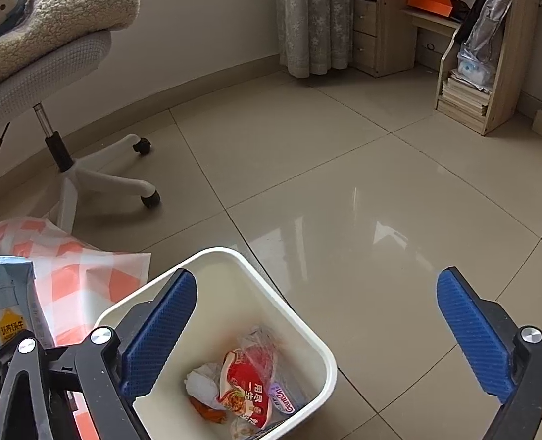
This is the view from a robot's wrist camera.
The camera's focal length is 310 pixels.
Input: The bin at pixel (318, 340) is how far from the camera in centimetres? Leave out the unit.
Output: 27.5
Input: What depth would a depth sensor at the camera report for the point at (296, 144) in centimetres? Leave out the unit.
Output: 95.4
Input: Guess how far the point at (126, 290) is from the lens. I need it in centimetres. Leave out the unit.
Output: 43.9
